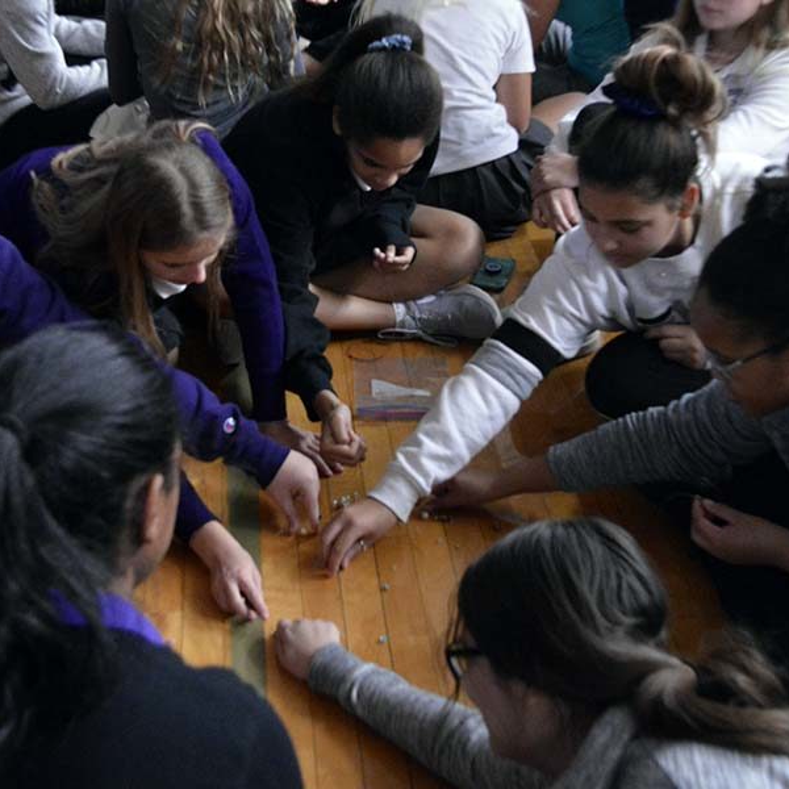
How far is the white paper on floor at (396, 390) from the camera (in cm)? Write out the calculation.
Opposite edges: (370, 382), (430, 396)
Real span ≈ 11.3 cm
Span in the image = √((430 - 370)² + (396 - 382)²) = 62 px
Focal length ≈ 1070 px
Depth = focal length × real span / span in the image = 1070 × 11.3 / 62 = 195.0 cm
